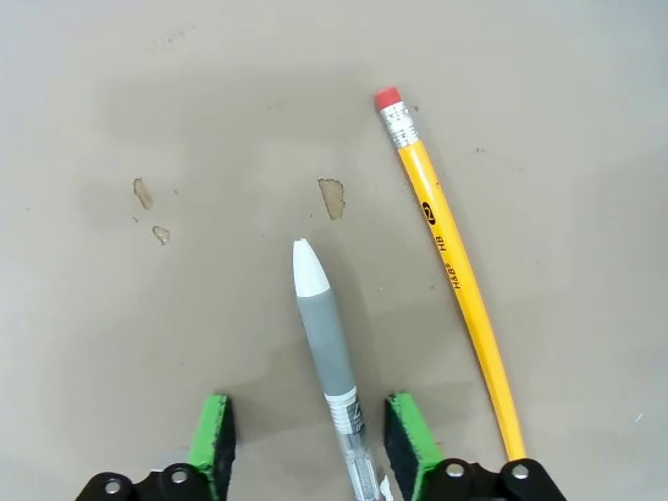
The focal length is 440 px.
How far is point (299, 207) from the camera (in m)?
0.13
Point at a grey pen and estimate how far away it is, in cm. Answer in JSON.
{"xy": [316, 306], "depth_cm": 13.2}
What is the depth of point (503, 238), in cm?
12.9
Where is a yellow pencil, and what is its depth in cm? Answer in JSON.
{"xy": [398, 120], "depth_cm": 11.4}
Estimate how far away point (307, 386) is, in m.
0.15
